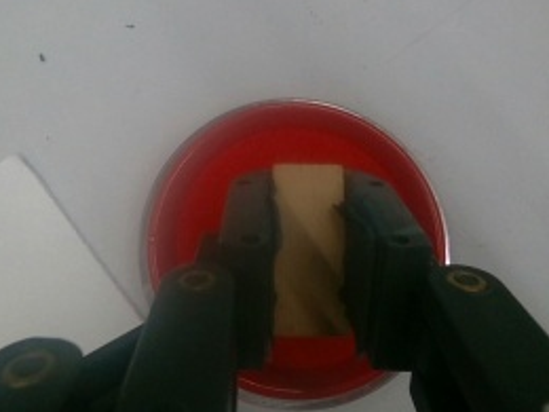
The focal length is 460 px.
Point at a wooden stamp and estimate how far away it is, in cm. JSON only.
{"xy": [309, 248], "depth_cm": 9.4}
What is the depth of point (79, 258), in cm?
12.7
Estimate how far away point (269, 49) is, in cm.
14.7
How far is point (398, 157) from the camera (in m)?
0.124
